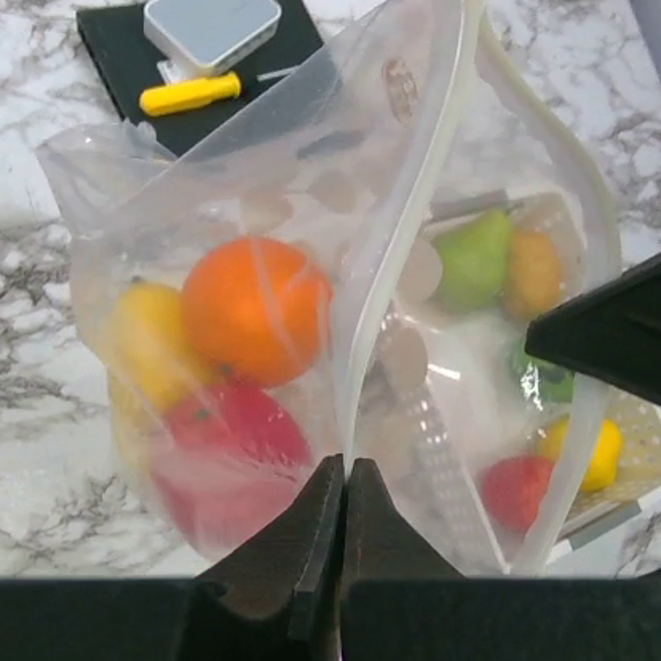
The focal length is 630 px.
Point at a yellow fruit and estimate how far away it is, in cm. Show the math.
Location: (535, 264)
Endpoints: (506, 273), (561, 280)
Apparent size = √((561 − 506)² + (280 − 273)²) = 55 px
True size ≈ 1.6 cm
Depth = focal length × true size ÷ apparent size = 630 × 1.6 ÷ 55 = 18.3 cm
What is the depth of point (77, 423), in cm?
45.7
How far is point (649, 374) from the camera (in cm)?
20.3
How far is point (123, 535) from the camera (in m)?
0.451
